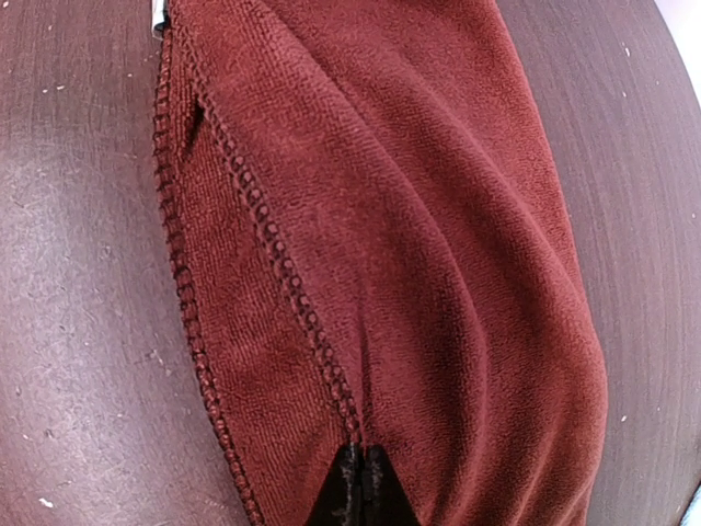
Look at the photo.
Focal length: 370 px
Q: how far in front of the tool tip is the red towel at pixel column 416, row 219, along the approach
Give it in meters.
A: roughly 0.039 m
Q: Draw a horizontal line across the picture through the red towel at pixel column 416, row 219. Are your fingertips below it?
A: yes
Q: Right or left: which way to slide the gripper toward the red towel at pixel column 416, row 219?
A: right
